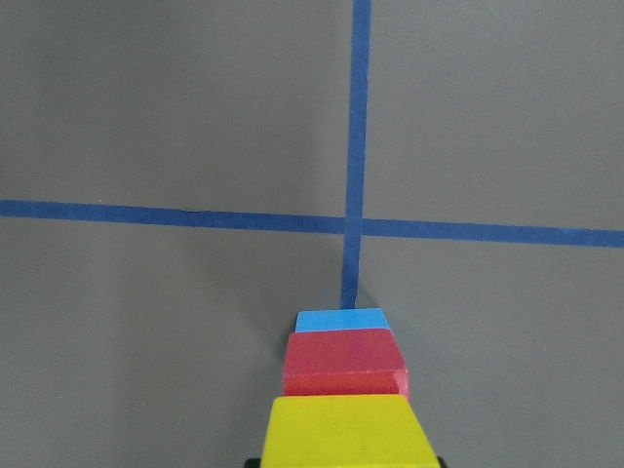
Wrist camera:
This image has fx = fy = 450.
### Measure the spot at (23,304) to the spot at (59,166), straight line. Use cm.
8.8 cm

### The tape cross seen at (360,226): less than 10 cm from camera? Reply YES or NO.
NO

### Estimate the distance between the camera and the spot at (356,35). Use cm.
25.1 cm

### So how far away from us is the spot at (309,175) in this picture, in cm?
26.2 cm

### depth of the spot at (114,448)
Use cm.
28.7 cm

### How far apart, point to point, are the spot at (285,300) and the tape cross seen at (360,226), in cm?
6.3 cm

